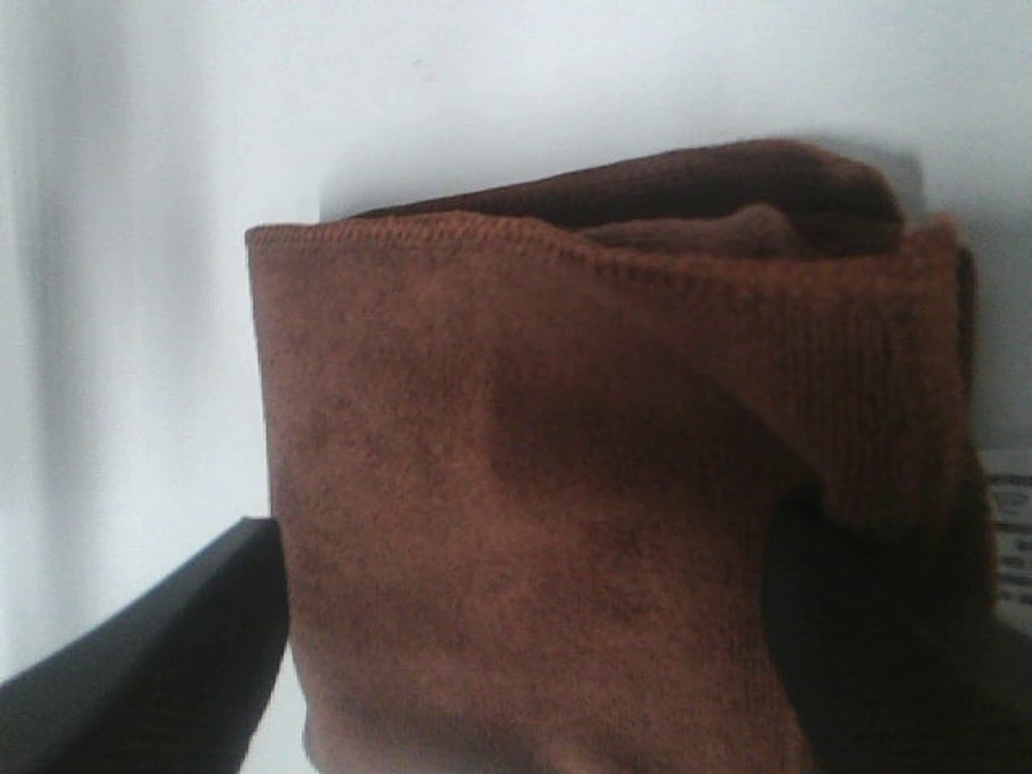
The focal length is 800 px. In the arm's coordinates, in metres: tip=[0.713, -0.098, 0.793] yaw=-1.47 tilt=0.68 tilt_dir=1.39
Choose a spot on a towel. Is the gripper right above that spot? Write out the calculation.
Towel: pixel (566, 482)
Where the gripper would land: (593, 524)
Error right in the picture: about -0.006 m
Error up in the picture: about 0.006 m
Picture right, in the arm's axes = (cos(yaw), sin(yaw)) = (cos(-1.47), sin(-1.47)) = (0.101, -0.995)
Picture up, in the arm's axes = (-sin(yaw), cos(yaw)) = (0.995, 0.101)
Move = error right * picture right + error up * picture up = -0.006 * (0.101, -0.995) + 0.006 * (0.995, 0.101) = (0.005, 0.007) m
New position = tip + move = (0.713, -0.098) + (0.005, 0.007) = (0.718, -0.091) m
Length of the move = sqrt(0.005^2 + 0.007^2) = 0.009 m
Lined up (within 0.02 m)? 0.009 < 0.02, so yes
